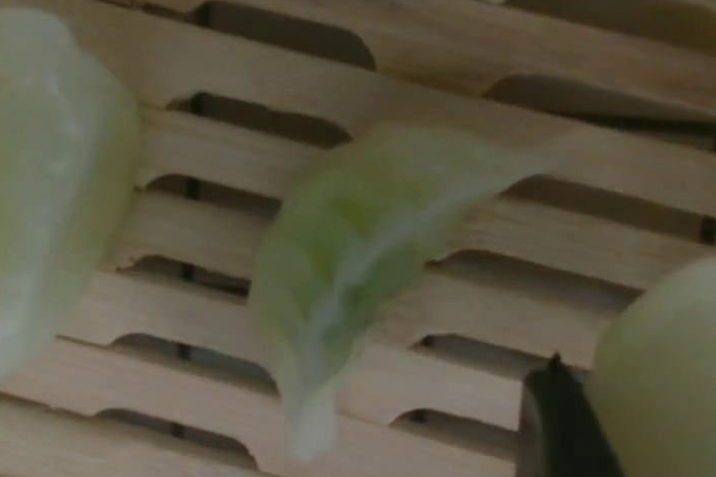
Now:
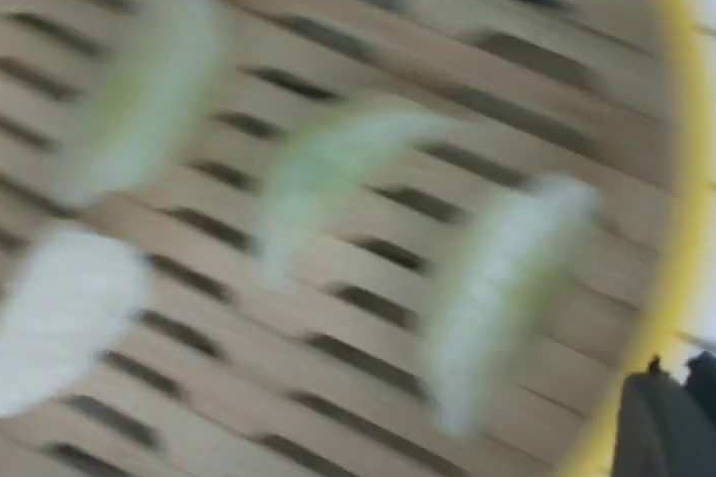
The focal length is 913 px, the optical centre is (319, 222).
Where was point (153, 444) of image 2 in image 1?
out of view
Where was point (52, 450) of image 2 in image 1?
out of view
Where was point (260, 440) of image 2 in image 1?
out of view
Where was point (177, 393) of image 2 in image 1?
out of view
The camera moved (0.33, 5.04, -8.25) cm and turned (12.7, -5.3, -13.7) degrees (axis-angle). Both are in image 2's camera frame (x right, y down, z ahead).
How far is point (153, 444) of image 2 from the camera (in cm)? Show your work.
Match in image 1: out of view, so can't triangulate
Depth by eye ≈ 23.4 cm
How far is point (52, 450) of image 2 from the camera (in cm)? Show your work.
Match in image 1: out of view, so can't triangulate
Depth by eye ≈ 23.9 cm
